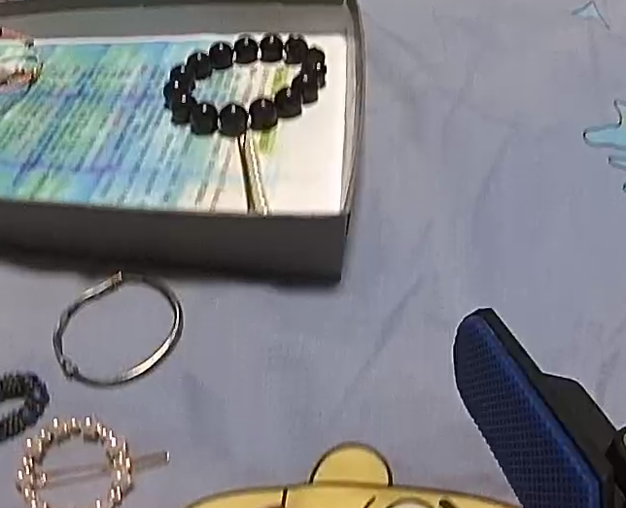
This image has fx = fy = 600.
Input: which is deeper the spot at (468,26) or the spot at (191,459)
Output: The spot at (468,26).
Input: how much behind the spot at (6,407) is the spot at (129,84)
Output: 13.2 cm.
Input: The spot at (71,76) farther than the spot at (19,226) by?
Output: 11.0 cm.
